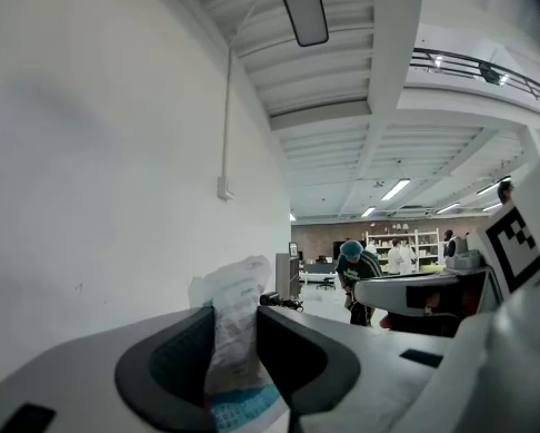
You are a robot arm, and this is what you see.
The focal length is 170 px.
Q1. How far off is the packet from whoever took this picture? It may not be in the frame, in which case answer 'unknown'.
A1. approx. 3.8 in

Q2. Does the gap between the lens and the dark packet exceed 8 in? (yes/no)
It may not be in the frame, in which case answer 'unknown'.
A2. unknown

